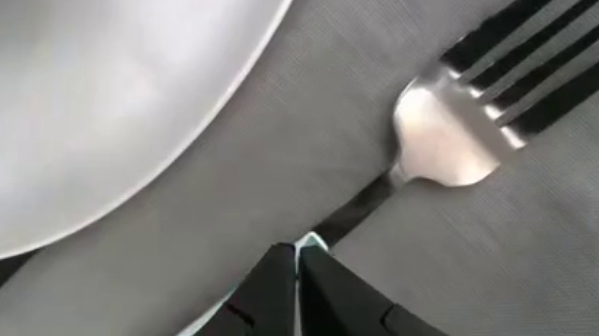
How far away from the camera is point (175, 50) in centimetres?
12.4

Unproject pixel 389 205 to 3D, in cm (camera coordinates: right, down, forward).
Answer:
(2.2, 0.9, 11.9)

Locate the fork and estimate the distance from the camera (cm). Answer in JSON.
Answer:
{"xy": [453, 134], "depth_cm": 11.4}

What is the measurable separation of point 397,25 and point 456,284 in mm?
65

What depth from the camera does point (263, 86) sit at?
12.4 centimetres

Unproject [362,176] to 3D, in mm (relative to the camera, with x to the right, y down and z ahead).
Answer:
(15, 2, 120)

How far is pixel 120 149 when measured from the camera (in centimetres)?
12.7

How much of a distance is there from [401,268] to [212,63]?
0.07m

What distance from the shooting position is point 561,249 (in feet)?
0.38

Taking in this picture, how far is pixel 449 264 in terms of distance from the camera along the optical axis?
0.12 metres

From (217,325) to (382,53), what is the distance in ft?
0.25

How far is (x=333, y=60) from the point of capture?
0.392ft

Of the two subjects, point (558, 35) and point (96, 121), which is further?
point (96, 121)

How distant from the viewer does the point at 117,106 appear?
129 millimetres

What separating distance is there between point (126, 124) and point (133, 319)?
5.6 centimetres

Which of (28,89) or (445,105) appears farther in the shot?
(28,89)

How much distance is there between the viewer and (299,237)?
124 millimetres
